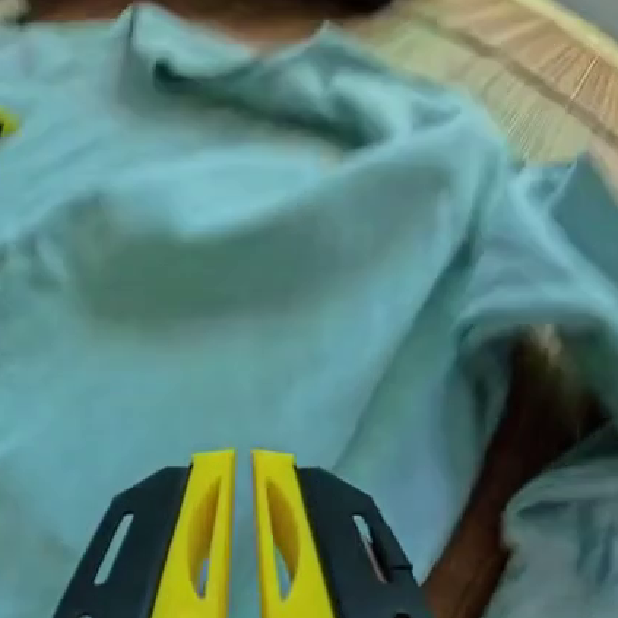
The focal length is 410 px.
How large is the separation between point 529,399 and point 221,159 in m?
0.233

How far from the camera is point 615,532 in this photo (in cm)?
16.1

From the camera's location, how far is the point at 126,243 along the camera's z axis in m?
0.224

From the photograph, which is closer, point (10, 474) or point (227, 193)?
point (10, 474)

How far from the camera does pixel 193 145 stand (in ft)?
0.902

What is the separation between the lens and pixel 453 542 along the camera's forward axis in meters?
0.169

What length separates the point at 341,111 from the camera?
303 millimetres

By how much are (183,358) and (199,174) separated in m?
0.120

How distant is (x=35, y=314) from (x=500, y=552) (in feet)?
0.907

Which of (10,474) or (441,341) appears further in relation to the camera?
(441,341)

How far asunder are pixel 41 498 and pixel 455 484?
199 mm

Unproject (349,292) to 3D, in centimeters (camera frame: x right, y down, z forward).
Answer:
(2.0, -0.9, 21.4)

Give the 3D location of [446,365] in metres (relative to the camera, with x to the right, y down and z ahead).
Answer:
(0.070, 0.026, 0.207)

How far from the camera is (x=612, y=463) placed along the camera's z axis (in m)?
0.158

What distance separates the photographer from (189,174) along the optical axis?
0.809 feet

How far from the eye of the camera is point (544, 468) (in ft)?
0.658

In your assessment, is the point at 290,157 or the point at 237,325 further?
the point at 290,157

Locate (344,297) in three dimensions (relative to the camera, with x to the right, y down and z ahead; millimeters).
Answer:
(17, -6, 213)

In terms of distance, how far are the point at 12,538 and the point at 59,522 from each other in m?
0.030

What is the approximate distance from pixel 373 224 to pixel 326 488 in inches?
6.20

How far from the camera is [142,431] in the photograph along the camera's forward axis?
170 mm
